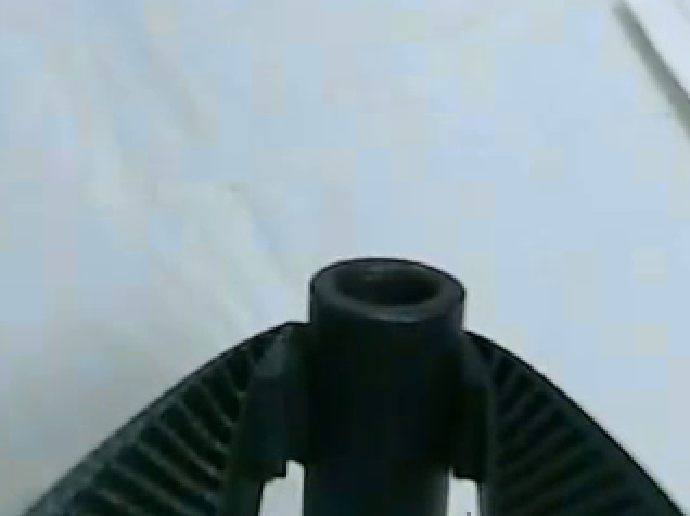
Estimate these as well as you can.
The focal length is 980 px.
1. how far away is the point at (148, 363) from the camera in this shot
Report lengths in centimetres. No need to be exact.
22 centimeters
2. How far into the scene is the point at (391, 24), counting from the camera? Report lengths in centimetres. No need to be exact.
23 centimeters
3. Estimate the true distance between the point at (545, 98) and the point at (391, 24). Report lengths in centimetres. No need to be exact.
4 centimeters
